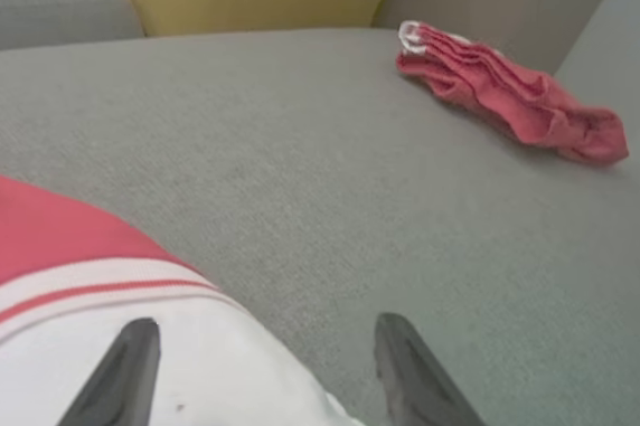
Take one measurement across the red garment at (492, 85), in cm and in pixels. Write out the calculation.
Actual size ≈ 21.3 cm
Edges: (400, 35), (624, 157)
Apparent size = √((624 - 400)² + (157 - 35)²) = 255 px
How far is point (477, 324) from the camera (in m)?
0.28
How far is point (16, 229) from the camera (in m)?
0.17
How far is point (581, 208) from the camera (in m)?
0.40
